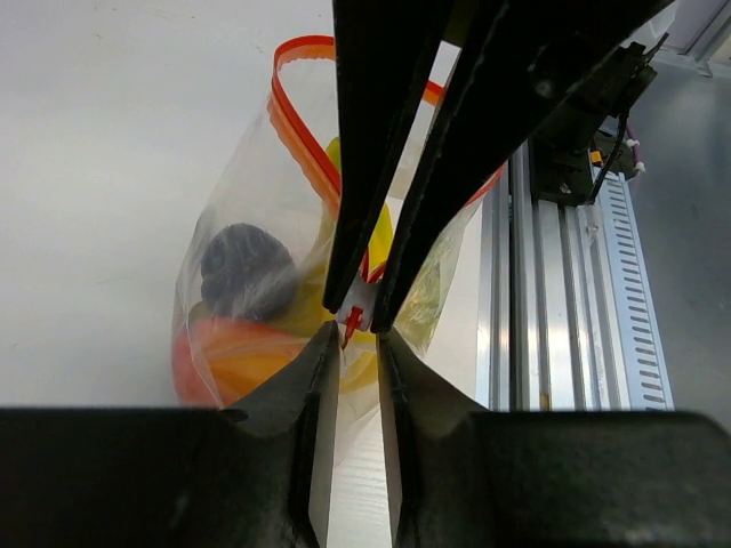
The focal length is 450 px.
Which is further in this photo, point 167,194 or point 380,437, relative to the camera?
point 167,194

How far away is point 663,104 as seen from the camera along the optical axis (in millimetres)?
618

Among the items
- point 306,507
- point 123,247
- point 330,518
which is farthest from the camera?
point 123,247

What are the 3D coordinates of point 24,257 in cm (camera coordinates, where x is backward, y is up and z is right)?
(-36.4, 1.7, -28.3)

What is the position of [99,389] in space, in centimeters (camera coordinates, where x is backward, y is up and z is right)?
(-31.7, -8.0, -19.2)

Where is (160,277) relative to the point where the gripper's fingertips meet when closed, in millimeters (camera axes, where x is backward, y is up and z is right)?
(-223, 19, -172)

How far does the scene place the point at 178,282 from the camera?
0.361 metres

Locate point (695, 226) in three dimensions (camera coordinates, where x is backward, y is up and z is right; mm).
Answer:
(-495, 58, 369)

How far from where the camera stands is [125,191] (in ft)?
1.358

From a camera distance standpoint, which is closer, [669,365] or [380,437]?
[380,437]

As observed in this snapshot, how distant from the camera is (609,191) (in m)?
0.507

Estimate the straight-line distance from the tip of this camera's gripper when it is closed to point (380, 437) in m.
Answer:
0.204

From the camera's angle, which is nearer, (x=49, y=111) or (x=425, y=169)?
(x=425, y=169)

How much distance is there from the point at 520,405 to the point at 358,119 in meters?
0.333

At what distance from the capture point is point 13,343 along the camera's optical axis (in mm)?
326

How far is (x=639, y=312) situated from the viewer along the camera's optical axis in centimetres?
42.2

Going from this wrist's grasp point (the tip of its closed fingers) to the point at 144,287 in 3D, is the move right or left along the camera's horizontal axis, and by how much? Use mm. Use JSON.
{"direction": "left", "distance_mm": 182}

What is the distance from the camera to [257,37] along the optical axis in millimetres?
573

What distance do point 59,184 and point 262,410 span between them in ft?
1.437

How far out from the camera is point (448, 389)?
90 millimetres

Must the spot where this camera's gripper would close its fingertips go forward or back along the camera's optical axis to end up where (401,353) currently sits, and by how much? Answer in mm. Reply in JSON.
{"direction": "back", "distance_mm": 35}

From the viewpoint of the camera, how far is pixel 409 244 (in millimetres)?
99

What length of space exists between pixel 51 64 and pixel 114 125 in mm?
126

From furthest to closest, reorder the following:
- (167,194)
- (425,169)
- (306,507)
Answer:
(167,194) → (425,169) → (306,507)

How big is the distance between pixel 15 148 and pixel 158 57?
19.3 centimetres

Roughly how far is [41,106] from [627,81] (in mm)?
585

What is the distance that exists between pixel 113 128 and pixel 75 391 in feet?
0.913
